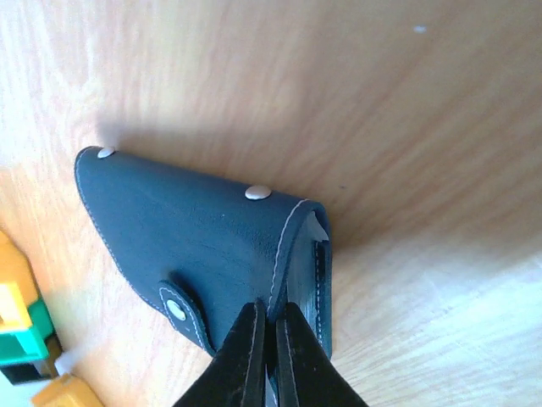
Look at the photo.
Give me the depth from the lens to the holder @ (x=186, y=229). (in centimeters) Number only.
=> 10.3
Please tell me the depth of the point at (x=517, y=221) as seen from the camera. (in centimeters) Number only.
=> 6.3
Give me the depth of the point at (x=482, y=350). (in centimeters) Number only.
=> 8.1
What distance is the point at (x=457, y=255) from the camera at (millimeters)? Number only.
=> 73
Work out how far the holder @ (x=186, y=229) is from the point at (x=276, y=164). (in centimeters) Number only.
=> 3.6
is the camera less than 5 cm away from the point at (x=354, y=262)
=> nope
